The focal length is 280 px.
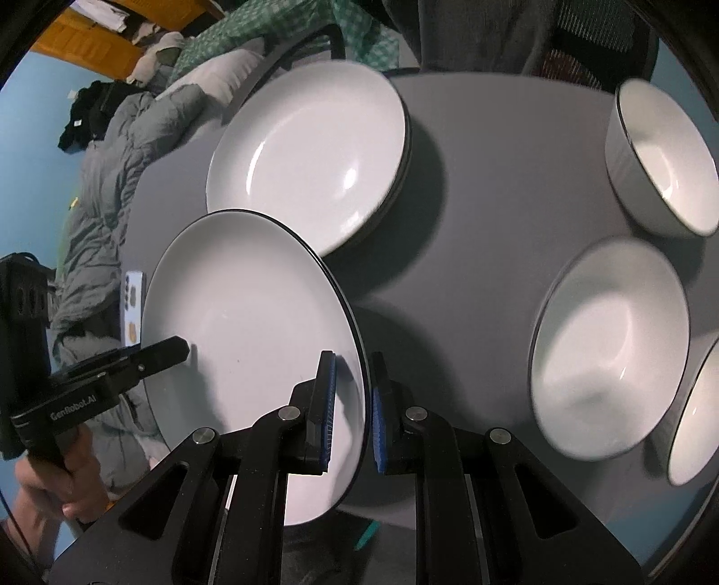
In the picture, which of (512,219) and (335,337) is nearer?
(335,337)

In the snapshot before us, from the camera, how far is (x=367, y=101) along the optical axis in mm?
149

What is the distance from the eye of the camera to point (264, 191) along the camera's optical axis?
0.691 ft

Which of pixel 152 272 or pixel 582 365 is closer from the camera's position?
pixel 582 365

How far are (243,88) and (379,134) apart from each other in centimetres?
33.8

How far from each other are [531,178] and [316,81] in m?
0.162

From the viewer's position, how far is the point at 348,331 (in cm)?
10.7

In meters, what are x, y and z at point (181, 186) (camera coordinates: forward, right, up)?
(0.275, -0.205, 0.130)

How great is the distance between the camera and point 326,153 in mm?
187

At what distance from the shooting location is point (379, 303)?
0.584ft

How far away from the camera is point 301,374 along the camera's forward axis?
0.439 ft

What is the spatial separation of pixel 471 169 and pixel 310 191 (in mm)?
115

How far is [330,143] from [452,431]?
193mm

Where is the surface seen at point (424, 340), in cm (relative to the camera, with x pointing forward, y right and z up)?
(16.7, 4.5, -2.8)

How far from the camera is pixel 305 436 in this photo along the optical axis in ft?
0.238

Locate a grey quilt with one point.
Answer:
[113, 180]

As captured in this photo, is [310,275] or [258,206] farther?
[258,206]

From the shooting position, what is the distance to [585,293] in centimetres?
12.5
